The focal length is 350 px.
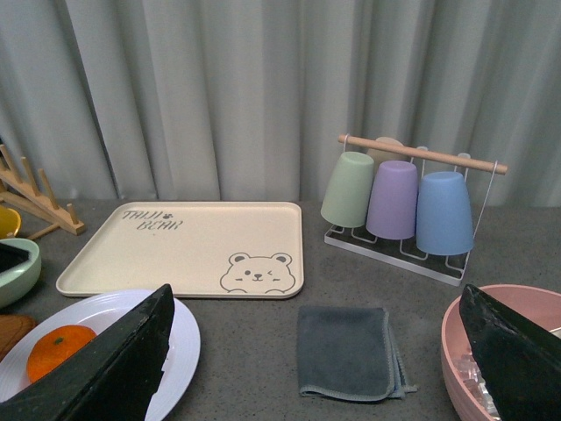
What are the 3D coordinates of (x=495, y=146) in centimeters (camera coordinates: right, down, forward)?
(44.2, -14.0, 71.2)

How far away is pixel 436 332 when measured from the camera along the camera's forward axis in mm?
457

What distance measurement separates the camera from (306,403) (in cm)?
37.7

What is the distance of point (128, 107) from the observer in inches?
26.50

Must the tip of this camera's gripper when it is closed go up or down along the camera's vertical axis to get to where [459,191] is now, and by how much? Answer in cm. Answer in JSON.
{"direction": "up", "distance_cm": 5.5}

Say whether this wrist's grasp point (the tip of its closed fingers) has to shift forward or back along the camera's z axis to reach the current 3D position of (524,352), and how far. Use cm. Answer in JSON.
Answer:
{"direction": "back", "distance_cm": 2.4}

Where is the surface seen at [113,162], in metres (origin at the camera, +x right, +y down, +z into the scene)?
(-0.352, -0.110, 0.731)

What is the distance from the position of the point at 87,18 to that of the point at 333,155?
49.8cm

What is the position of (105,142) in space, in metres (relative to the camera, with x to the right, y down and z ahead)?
(-0.355, -0.146, 0.703)

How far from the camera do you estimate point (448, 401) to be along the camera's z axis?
37.6cm

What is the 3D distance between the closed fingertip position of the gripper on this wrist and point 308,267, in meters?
0.484

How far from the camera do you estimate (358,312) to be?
0.476 m

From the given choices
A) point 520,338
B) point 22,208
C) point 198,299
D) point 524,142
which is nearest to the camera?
point 520,338

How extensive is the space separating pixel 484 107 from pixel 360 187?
0.361 metres

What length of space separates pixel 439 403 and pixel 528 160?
57.7 centimetres

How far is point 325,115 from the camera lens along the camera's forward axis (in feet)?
2.259

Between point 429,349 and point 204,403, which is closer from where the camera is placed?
point 204,403

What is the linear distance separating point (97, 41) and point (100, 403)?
68.2cm

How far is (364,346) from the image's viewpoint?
43.0cm

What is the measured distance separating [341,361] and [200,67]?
53.7 centimetres

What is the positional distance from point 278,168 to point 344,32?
0.916ft

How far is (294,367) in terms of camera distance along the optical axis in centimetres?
41.5

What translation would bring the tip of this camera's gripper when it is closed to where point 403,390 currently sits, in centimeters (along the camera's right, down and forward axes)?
(12.8, 17.3, 28.3)

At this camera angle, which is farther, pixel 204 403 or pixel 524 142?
pixel 524 142

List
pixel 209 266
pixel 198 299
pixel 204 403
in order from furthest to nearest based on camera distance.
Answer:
pixel 209 266, pixel 198 299, pixel 204 403

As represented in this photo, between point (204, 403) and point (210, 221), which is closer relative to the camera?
point (204, 403)

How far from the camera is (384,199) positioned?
0.530 meters
